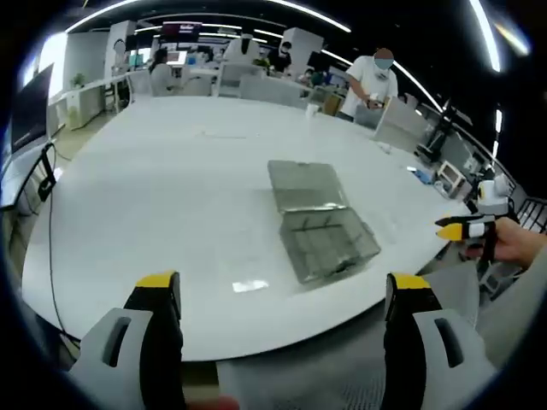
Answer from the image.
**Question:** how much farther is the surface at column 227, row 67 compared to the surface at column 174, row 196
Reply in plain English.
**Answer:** Depth-wise, the surface at column 227, row 67 exceeds the surface at column 174, row 196 by 110.1 centimetres.

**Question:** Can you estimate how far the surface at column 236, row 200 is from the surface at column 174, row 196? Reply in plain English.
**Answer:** In the real scene, the surface at column 174, row 196 and the surface at column 236, row 200 are separated by 13.0 centimetres, point to point.

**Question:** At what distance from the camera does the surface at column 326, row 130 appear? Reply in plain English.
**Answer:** The camera sees the surface at column 326, row 130 at a depth of 92.4 centimetres.

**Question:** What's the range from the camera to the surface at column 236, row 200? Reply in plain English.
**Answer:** The camera sees the surface at column 236, row 200 at a depth of 36.3 centimetres.

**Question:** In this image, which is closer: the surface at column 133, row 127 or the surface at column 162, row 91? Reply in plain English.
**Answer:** Of the two, the surface at column 133, row 127 and the surface at column 162, row 91, the one nearest the camera is the surface at column 133, row 127.

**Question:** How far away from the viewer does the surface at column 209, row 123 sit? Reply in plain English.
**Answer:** Looking through the camera, the surface at column 209, row 123 is about 62.5 centimetres away.

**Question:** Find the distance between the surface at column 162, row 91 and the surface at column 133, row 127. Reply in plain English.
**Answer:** From the surface at column 162, row 91 to the surface at column 133, row 127 it is 149.0 centimetres.

